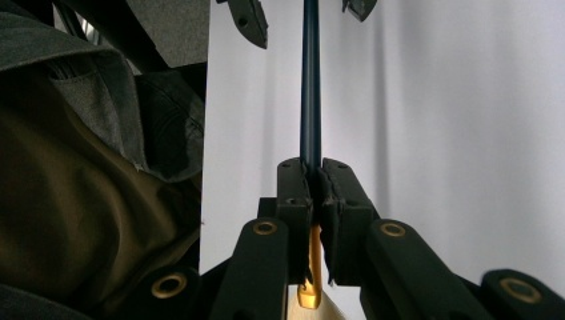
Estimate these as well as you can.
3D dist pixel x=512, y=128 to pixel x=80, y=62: 353 millimetres
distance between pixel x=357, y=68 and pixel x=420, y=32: 49 millimetres
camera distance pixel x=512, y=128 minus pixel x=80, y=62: -92 millimetres
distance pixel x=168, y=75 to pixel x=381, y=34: 244 millimetres
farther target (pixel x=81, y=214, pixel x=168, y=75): Pixel x=168, y=75
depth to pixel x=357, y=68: 206 millimetres
